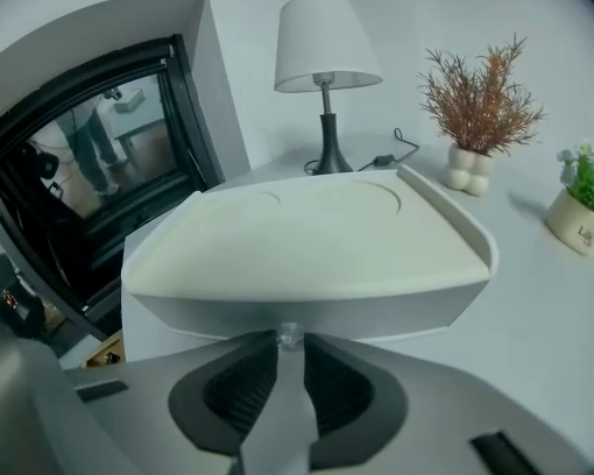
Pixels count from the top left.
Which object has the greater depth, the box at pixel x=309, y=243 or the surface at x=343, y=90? surface at x=343, y=90
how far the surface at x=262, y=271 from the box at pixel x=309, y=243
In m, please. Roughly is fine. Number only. 0.03
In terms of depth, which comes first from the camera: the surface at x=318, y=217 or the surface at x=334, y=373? surface at x=334, y=373
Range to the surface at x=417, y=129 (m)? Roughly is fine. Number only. 0.59
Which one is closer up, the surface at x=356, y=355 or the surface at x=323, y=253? surface at x=356, y=355
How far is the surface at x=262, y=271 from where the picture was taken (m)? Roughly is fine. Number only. 0.09
